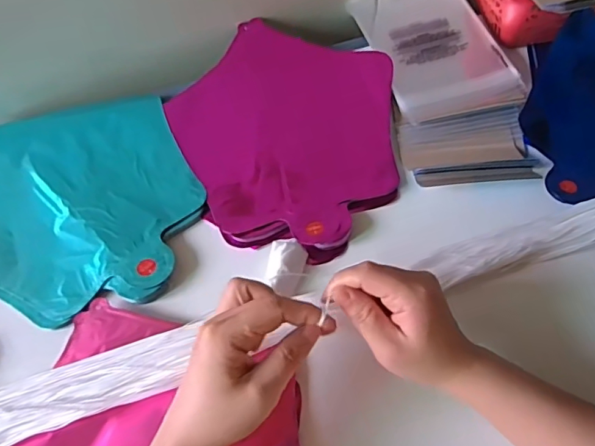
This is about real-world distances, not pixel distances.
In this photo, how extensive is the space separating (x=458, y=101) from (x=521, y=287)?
199mm

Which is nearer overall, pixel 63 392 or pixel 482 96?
pixel 63 392

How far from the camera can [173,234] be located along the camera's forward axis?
0.453m

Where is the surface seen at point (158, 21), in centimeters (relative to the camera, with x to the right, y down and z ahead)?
(-16.2, -24.2, 64.5)

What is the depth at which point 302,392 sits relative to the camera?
38.2 centimetres

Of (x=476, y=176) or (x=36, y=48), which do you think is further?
(x=36, y=48)

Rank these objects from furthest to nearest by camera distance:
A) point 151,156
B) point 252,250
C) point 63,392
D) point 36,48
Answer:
point 36,48
point 151,156
point 252,250
point 63,392

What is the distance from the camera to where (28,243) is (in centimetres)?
47.0

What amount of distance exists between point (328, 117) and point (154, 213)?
19.0 cm

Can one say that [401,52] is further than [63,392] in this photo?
Yes

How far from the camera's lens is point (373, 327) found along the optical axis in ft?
0.989

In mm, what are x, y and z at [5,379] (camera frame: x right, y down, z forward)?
(-220, 122, 412)

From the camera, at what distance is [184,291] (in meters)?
0.433

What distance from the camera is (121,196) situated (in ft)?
1.569

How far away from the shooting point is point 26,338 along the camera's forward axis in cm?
42.8

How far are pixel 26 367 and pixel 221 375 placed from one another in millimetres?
211

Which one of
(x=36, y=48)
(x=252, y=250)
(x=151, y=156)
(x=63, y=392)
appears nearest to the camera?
(x=63, y=392)

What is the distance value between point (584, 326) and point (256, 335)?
27.9cm

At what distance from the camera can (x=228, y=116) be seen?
51.1 centimetres

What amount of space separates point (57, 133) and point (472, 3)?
464 mm

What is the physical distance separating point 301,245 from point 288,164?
0.094 meters

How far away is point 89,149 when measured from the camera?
51.0cm

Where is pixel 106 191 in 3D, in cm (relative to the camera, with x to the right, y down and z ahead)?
(-16.9, -2.7, 48.3)
